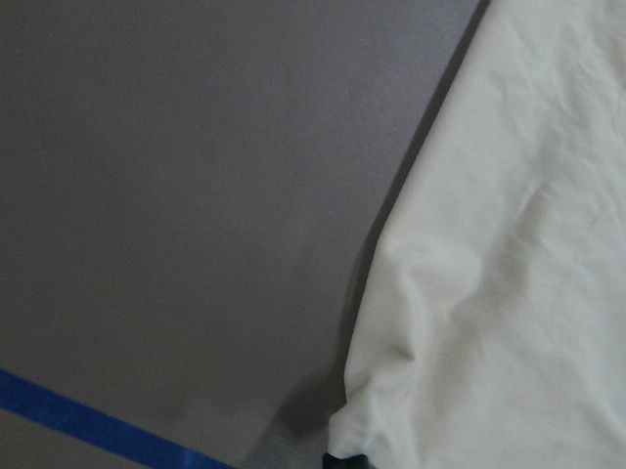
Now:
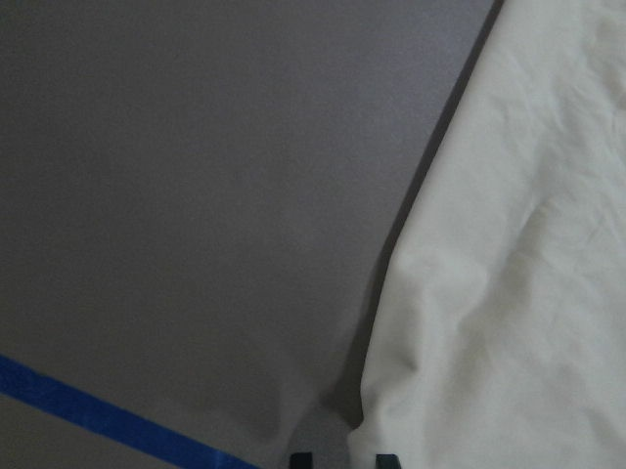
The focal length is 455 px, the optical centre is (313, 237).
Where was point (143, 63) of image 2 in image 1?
[106, 25]
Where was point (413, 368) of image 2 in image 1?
[399, 358]
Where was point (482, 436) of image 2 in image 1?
[473, 433]
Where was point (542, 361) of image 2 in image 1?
[538, 354]
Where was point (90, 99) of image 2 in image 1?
[46, 63]
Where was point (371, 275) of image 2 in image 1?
[357, 261]
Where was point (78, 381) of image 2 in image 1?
[34, 373]
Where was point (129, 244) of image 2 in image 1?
[90, 224]
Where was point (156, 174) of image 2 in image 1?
[120, 148]
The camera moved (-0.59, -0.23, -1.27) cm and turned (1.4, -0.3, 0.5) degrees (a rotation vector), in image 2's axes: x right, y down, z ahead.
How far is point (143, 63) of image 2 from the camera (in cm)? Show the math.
Same point in image 1: (106, 25)
Lens distortion: small
Without the rotation = (106, 25) rotated by (-1.4, 0.3, -0.5) degrees = (109, 41)
Parallax in x = 109 − 143 = -34 px
Pixels from centre = 109 − 313 = -204 px
Depth = (focal length × move right − pixels from centre × move ahead) / parallax = (455 × (-0.59) − (-204) × (-1.27)) / (-34) = (-268.45 − 259.08) / (-34) = -527.53 / (-34) = 15.5 cm
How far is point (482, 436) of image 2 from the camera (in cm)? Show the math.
Same point in image 1: (473, 433)
Lens distortion: small
Without the rotation = (473, 433) rotated by (-1.4, 0.3, -0.5) degrees = (479, 445)
Parallax in y = 445 − 436 = 9 px, too small to triangulate
Estimated depth ≈ 18.2 cm
